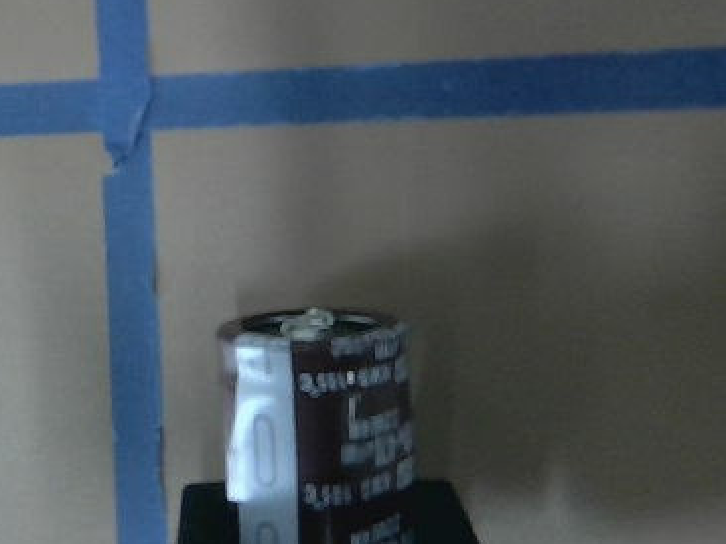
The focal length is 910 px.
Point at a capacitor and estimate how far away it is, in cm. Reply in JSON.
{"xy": [320, 444], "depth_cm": 13.1}
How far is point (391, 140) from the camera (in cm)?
15.8
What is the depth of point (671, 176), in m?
0.15
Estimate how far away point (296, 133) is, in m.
0.16
